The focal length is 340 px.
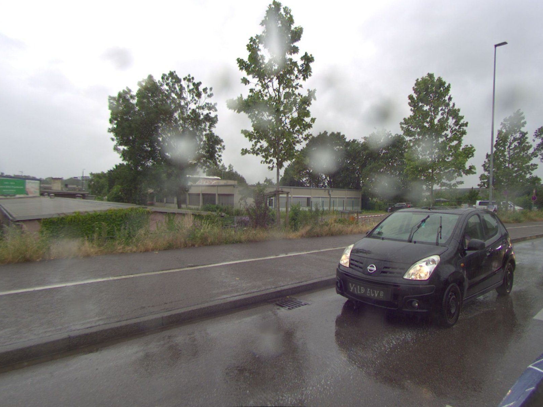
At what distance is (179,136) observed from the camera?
111ft

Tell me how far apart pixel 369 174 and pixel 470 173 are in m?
43.4

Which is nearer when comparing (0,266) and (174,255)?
(0,266)

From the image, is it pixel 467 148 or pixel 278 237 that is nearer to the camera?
pixel 278 237

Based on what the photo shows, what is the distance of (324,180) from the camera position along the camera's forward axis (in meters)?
79.8

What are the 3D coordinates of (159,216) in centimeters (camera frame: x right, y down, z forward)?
(-676, 77, 2030)

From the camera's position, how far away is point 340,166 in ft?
238

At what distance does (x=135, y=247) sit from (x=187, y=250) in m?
1.21

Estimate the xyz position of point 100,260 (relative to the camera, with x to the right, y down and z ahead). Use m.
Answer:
(-3.44, 1.11, 6.79)

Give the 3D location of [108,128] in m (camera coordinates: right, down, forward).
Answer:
(-15.77, -7.01, 32.40)

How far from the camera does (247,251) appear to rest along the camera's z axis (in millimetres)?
8407

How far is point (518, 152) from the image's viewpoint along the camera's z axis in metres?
28.0

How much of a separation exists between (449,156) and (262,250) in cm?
1654

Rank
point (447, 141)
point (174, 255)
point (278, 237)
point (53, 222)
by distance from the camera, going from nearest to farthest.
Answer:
point (174, 255), point (278, 237), point (53, 222), point (447, 141)

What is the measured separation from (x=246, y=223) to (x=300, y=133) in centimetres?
398

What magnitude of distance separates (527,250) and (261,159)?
31.3ft

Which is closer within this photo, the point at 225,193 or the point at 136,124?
the point at 136,124

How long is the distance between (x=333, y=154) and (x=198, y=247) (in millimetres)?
72927

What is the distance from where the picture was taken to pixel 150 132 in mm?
31661

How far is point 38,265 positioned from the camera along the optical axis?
20.6ft

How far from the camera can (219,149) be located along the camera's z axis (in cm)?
3683

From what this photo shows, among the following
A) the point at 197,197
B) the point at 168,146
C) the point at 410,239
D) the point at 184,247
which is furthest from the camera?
the point at 197,197

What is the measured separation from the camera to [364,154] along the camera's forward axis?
69453 mm
